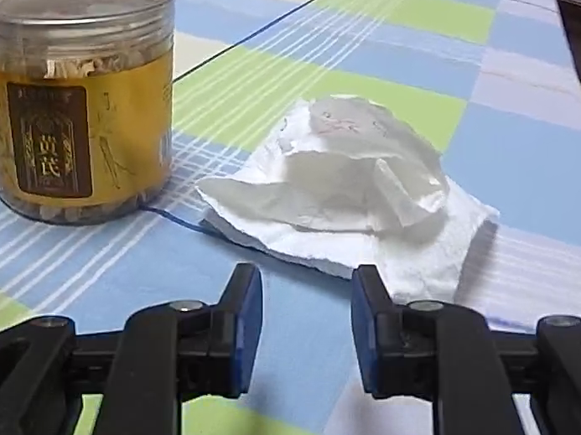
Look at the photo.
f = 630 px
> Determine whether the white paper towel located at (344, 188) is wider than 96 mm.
no
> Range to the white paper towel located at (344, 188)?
250 mm
